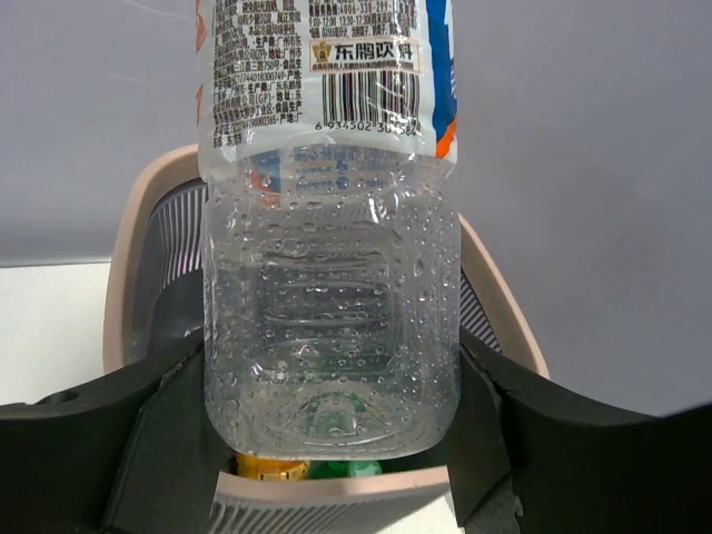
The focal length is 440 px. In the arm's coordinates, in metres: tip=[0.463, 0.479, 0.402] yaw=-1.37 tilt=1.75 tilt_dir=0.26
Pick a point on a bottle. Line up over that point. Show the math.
Bottle: pixel (327, 102)
Where the gripper would land: (337, 322)
Offset right in the picture: about -0.026 m
Offset up in the picture: about -0.008 m, ignoring height (the point only appears above the landing spot because of the viewpoint)
Picture right, in the arm's axes = (cos(yaw), sin(yaw)) = (cos(-1.37), sin(-1.37)) = (0.199, -0.980)
Picture up, in the arm's axes = (-sin(yaw), cos(yaw)) = (0.980, 0.199)
Move = offset right * picture right + offset up * picture up = -0.026 * (0.199, -0.980) + (-0.008) * (0.980, 0.199) = (-0.013, 0.024) m
Target = tip + move = (0.463, 0.479) + (-0.013, 0.024) = (0.450, 0.503) m
Length of the move = sqrt((-0.013)^2 + 0.024^2) = 0.027 m
Lined up to begin with (within 0.02 m)? 0.027 >= 0.02, so no
